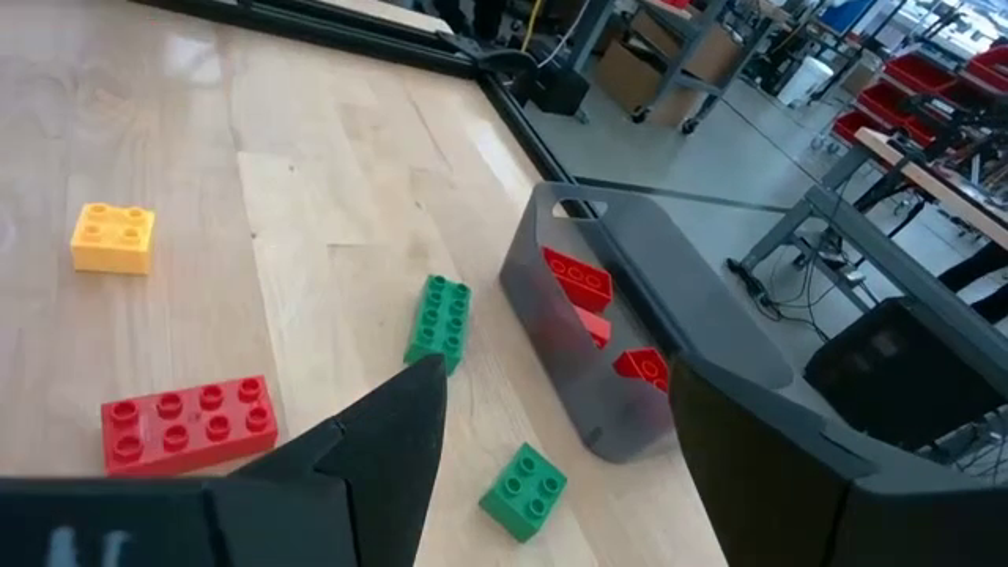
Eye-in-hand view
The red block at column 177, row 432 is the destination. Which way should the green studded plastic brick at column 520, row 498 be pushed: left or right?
left
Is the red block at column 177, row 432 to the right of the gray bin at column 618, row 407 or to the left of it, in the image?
left
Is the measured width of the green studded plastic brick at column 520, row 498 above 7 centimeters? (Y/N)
N
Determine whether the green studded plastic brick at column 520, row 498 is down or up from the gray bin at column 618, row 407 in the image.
down
